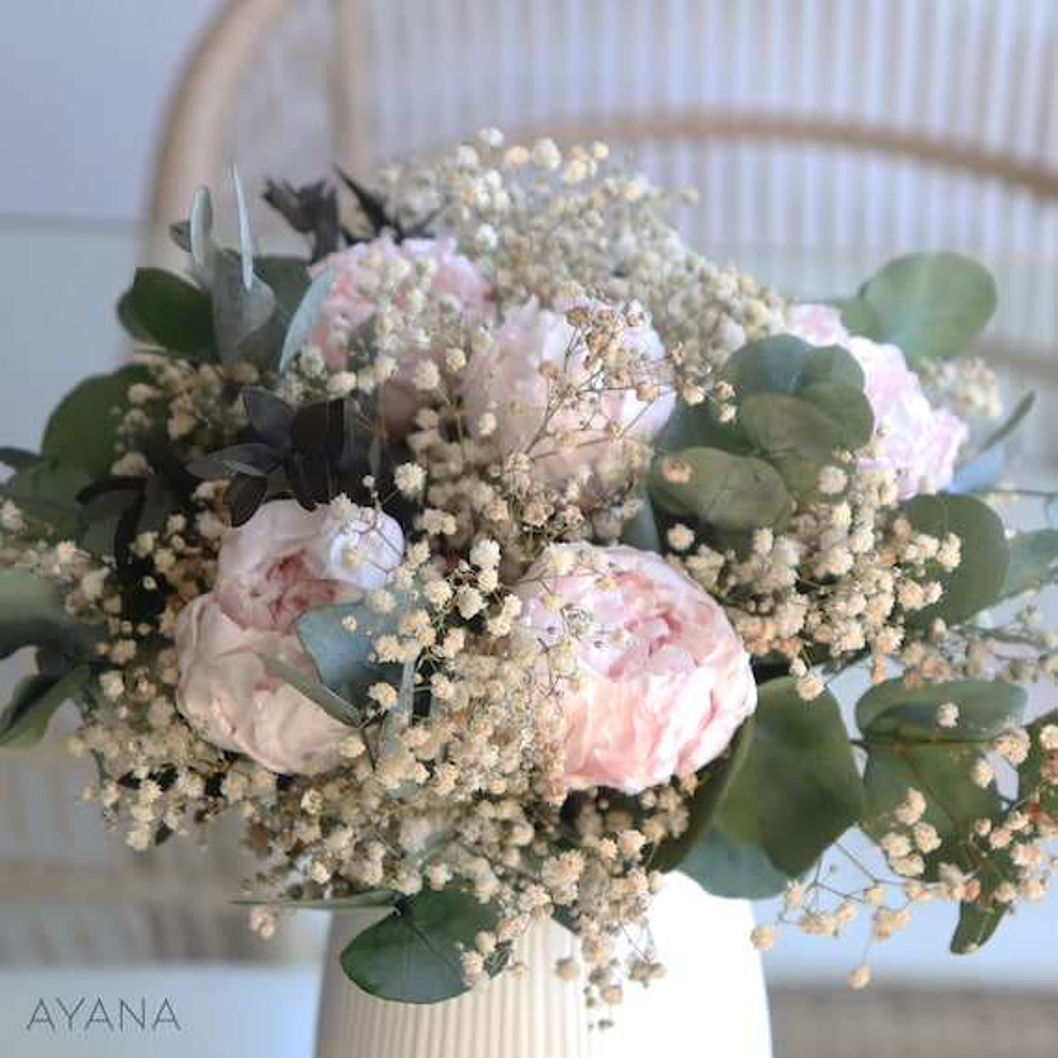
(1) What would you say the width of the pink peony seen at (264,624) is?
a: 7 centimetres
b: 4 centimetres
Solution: a
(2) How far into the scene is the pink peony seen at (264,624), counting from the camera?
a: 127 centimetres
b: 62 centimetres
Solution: b
